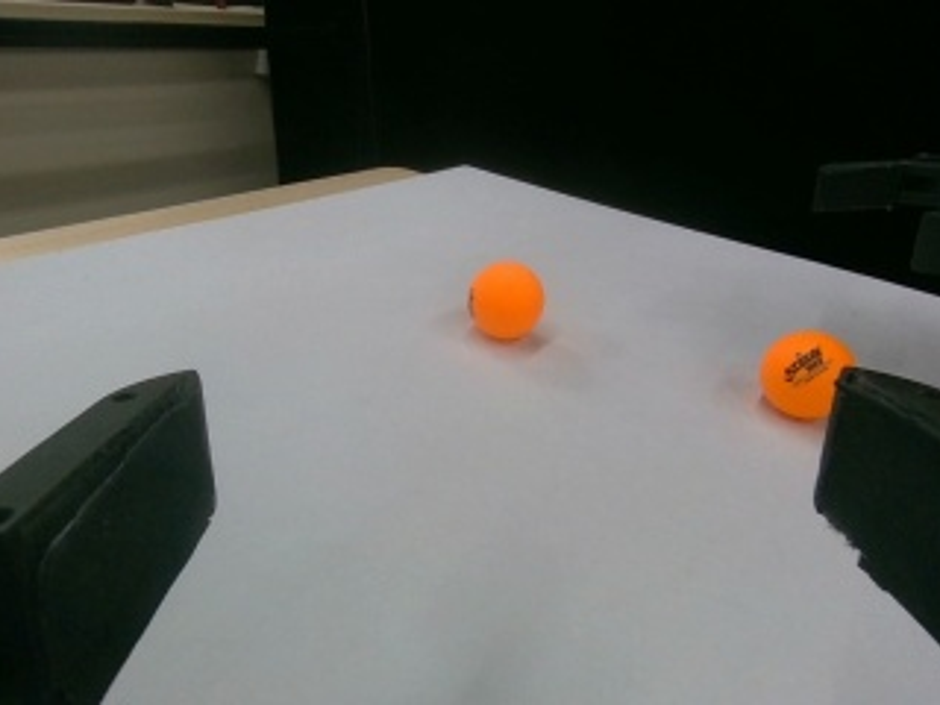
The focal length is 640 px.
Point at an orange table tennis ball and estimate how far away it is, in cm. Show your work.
Location: (806, 359)
Endpoints: (785, 409), (821, 332)
Apparent span = √((821 - 785)² + (409 - 332)²) = 85 px
Actual span ≈ 3.8 cm
Distance = focal length · actual span / apparent span = 640 · 3.8 / 85 = 28.6 cm
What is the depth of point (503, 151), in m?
1.167
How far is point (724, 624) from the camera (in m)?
0.195
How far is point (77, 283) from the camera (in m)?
0.351
